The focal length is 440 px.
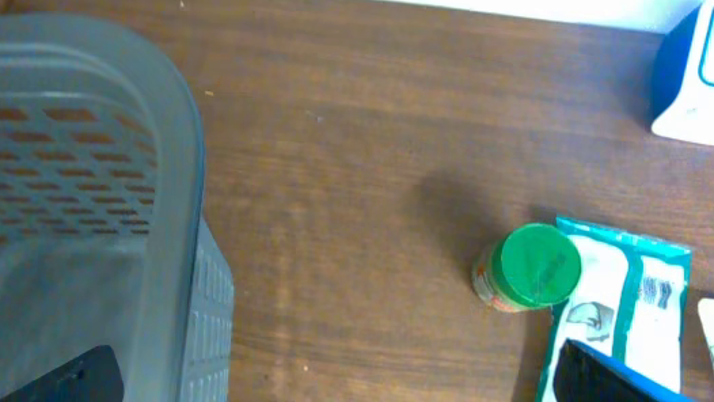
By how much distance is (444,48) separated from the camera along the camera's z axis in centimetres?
52.2

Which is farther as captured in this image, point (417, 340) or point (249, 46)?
point (249, 46)

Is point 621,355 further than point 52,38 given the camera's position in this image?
Yes

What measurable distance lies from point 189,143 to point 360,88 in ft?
1.168

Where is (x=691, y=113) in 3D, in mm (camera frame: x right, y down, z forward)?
(338, -88, 456)

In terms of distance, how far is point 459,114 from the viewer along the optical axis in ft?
1.623

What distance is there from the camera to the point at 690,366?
41.9 cm

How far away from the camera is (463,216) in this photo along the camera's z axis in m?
0.457

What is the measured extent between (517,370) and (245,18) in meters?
0.484

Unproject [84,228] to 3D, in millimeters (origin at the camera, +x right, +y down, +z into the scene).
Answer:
(-244, 25, 383)

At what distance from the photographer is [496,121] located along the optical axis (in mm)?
494

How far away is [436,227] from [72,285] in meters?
0.354

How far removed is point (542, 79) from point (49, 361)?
0.578 m

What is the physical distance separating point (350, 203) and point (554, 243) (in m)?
0.194

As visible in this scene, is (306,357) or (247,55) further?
(247,55)

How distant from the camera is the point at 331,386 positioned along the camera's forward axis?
39.9cm

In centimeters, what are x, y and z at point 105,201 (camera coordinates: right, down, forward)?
(-19.1, 0.1, 32.5)

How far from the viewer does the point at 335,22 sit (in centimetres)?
52.7

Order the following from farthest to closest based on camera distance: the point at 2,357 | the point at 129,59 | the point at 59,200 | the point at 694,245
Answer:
the point at 694,245 → the point at 2,357 → the point at 59,200 → the point at 129,59

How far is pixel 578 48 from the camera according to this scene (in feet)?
1.736

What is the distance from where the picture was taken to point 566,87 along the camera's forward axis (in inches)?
20.14

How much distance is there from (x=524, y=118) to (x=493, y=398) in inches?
11.58

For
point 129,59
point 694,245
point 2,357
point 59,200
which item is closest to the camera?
point 129,59
